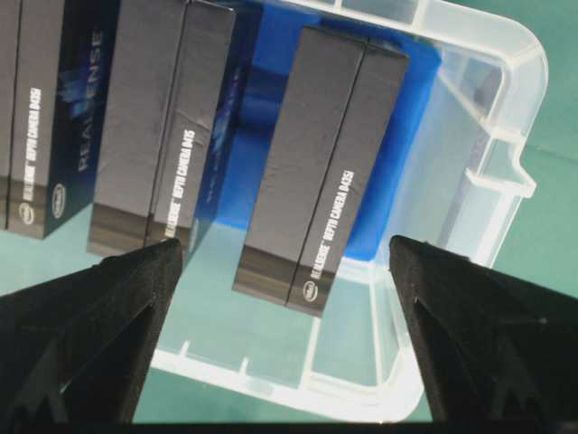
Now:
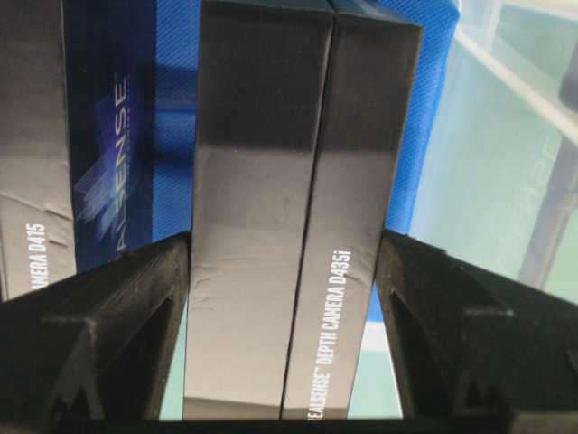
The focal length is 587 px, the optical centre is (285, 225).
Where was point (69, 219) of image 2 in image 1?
[209, 131]
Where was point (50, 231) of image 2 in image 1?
[196, 136]
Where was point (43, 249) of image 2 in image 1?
[190, 146]
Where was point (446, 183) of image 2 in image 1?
[421, 161]
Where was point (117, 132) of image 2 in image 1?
[233, 96]
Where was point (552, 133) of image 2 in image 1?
[469, 118]
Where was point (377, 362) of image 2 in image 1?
[361, 285]
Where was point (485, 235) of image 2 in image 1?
[435, 183]
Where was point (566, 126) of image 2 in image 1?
[474, 113]
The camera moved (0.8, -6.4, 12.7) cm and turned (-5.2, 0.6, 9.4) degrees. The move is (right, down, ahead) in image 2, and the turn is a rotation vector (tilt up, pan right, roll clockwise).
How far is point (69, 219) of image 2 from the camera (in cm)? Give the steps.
Same point in image 1: (209, 131)
Lens distortion: small
Corrected for the turn = (209, 131) rotated by (5.2, -0.6, -9.4) degrees = (182, 90)
Shift in y = 90 - 219 = -129 px
Pixels from centre = 90 - 225 = -135 px
Depth = (focal length × move down - pixels from centre × move ahead) / shift = (587 × (-6.4) - (-135) × 12.7) / (-129) = (-3756.8 - (-1714.5)) / (-129) = -2042.3 / (-129) = 15.8 cm
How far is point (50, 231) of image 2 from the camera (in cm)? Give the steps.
Same point in image 1: (196, 136)
Lens distortion: small
Corrected for the turn = (196, 136) rotated by (5.2, -0.6, -9.4) degrees = (170, 97)
Shift in y = 97 - 231 = -134 px
Pixels from centre = 97 - 225 = -128 px
Depth = (focal length × move down - pixels from centre × move ahead) / shift = (587 × (-6.4) - (-128) × 12.7) / (-134) = (-3756.8 - (-1625.6)) / (-134) = -2131.2 / (-134) = 15.9 cm
